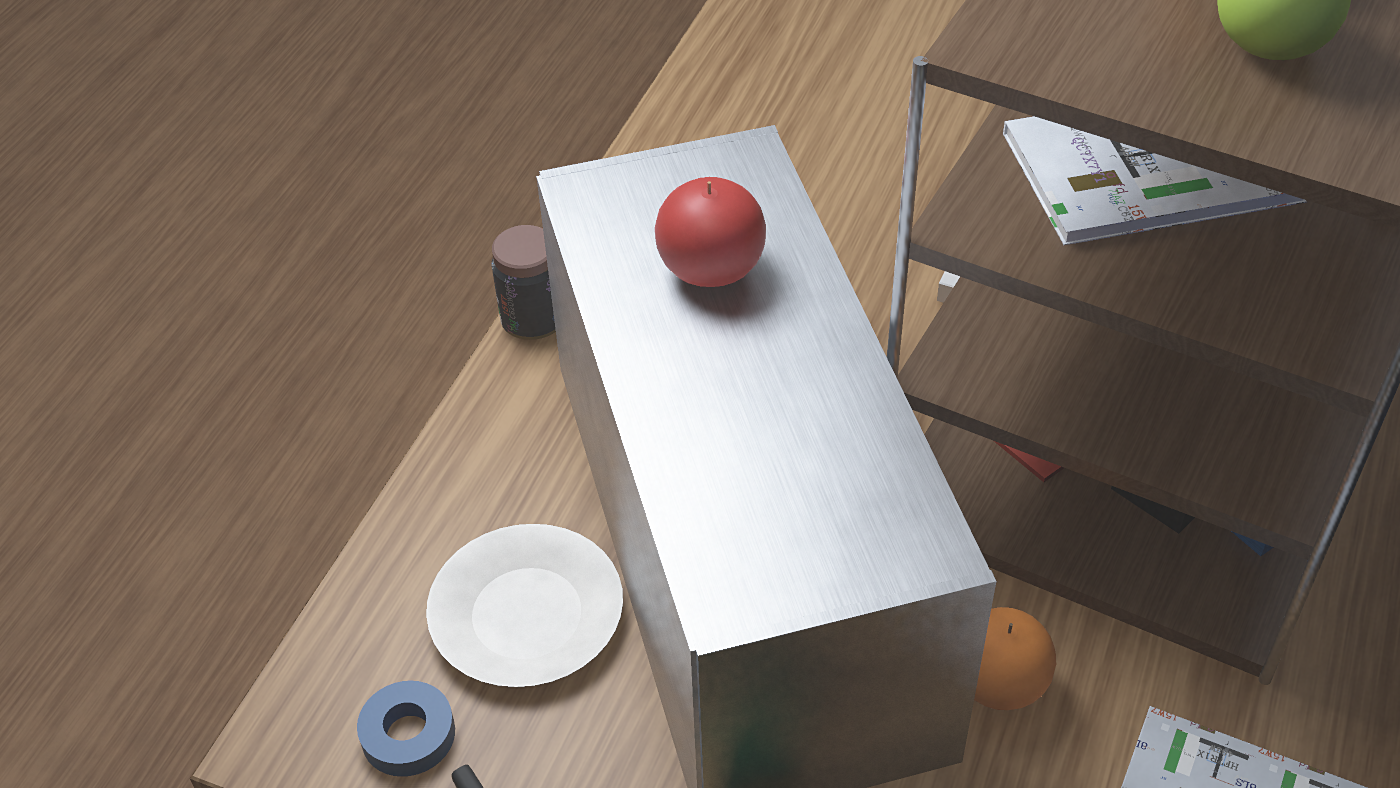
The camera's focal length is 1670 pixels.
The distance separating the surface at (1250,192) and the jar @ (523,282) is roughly 0.62 m.
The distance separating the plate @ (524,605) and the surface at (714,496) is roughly 0.28 m.
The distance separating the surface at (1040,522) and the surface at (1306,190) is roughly 0.46 m.
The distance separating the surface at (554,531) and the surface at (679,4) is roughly 1.73 m.
